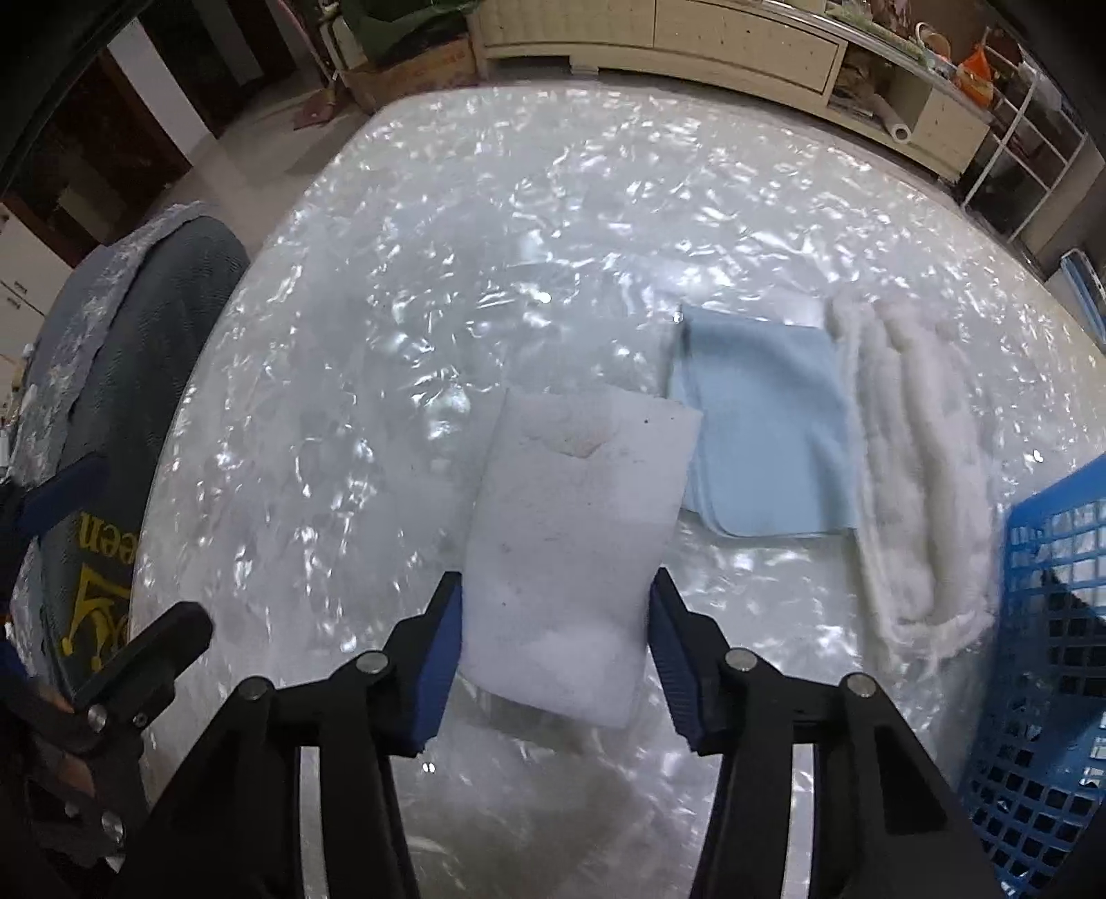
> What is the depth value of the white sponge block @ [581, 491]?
98 millimetres
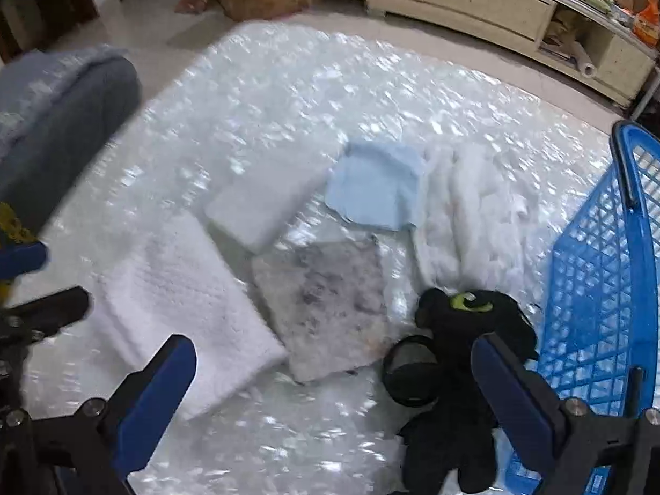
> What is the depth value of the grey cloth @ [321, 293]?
230 millimetres
